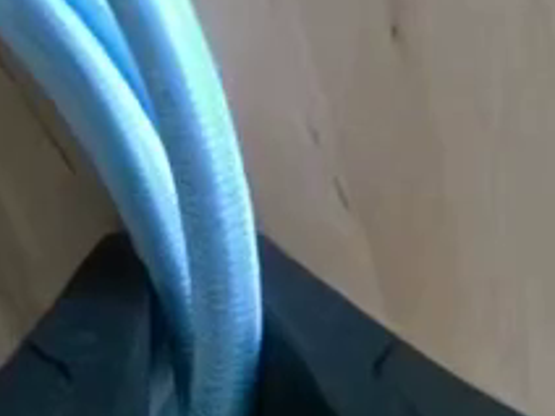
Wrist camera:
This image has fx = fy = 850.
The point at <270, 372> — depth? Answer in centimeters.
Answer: 8.4
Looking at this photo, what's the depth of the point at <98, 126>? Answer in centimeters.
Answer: 7.9
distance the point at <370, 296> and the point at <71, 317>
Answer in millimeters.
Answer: 44
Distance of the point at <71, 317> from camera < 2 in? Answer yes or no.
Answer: no
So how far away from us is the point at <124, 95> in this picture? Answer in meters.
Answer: 0.079
